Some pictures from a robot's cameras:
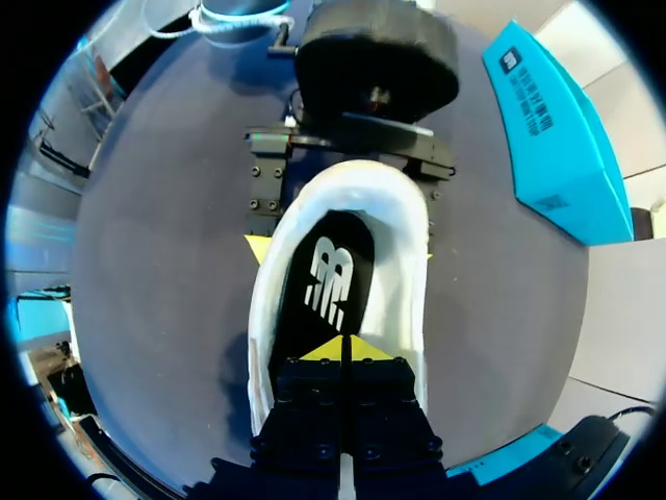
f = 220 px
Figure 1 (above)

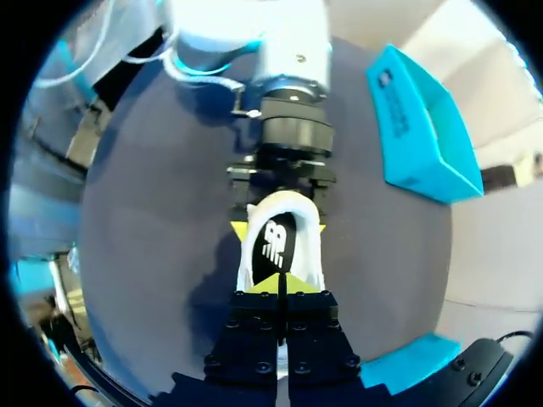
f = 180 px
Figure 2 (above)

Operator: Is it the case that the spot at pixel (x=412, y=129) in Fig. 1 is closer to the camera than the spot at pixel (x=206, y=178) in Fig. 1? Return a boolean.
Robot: true
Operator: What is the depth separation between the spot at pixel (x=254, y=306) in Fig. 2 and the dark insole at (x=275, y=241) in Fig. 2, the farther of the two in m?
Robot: 0.149 m behind.
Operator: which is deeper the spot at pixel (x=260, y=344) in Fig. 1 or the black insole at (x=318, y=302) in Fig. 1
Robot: The black insole at (x=318, y=302) in Fig. 1 is the more distant one.
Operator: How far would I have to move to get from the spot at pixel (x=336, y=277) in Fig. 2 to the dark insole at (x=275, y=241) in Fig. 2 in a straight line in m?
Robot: roughly 0.134 m
